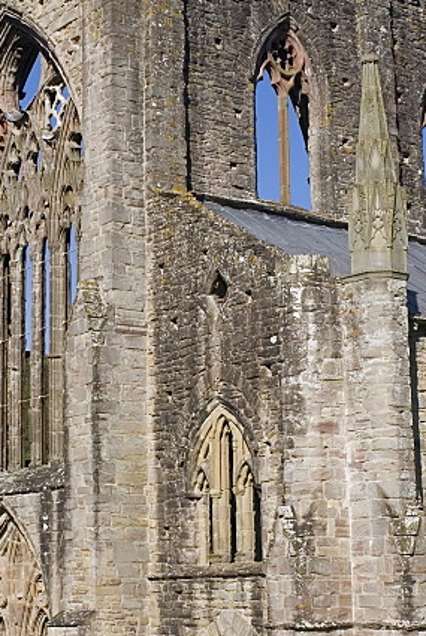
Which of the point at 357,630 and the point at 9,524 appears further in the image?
the point at 9,524

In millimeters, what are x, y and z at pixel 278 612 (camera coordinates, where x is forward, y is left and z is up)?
(16256, -748, -3378)

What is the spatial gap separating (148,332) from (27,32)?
21.6 feet

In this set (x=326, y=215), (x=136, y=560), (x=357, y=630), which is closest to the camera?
(x=357, y=630)

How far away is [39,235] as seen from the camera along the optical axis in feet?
76.7

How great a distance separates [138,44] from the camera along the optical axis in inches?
814

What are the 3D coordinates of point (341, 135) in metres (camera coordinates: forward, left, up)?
(23.58, -2.13, 3.04)

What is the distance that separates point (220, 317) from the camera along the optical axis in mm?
18777

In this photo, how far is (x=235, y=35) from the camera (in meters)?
22.1

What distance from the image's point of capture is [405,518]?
15991mm

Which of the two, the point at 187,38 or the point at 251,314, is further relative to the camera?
the point at 187,38

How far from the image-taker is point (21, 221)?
78.5 ft

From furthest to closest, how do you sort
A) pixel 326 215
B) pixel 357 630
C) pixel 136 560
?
1. pixel 326 215
2. pixel 136 560
3. pixel 357 630

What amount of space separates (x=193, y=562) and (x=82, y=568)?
1504 mm

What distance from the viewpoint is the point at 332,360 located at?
1683cm

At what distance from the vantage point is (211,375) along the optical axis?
1874 centimetres

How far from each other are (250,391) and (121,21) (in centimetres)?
611

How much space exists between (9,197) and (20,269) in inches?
54.2

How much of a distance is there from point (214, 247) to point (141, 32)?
3808 millimetres

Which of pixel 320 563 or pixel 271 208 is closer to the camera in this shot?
pixel 320 563

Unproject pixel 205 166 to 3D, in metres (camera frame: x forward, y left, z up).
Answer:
(21.22, 0.11, 2.28)

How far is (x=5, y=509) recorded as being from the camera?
22047 millimetres

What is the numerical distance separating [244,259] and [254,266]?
0.92 feet
